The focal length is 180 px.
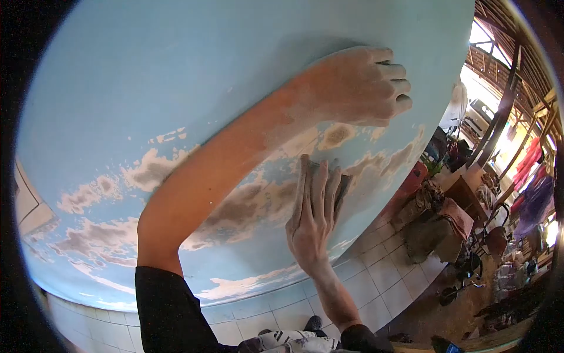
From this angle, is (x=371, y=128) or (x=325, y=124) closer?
(x=325, y=124)

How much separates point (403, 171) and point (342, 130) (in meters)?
0.36

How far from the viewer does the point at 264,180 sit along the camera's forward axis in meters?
0.25

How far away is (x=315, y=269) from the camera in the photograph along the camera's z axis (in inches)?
10.71

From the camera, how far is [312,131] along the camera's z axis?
215 mm

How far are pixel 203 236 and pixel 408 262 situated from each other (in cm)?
181.1

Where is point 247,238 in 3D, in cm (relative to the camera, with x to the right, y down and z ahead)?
(-7.5, 13.1, 36.8)

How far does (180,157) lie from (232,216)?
147mm

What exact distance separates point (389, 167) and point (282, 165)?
0.981 feet

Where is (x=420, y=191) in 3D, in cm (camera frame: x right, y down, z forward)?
(136.5, 14.2, 140.5)

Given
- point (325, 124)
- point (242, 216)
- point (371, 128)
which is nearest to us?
point (325, 124)

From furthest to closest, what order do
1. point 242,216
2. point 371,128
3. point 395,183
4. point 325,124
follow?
point 395,183 > point 242,216 > point 371,128 > point 325,124

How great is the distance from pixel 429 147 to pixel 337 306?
1.94m

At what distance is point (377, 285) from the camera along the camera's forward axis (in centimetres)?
124.1

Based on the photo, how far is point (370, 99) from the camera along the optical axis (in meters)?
0.14

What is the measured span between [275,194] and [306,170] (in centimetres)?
7.4

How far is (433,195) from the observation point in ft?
4.55

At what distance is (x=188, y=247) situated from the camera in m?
0.32

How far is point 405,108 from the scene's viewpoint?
14.6cm

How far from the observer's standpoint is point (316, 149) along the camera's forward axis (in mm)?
242

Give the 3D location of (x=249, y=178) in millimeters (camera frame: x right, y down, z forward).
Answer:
(-43, 3, 241)

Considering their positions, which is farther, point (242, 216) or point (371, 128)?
point (242, 216)
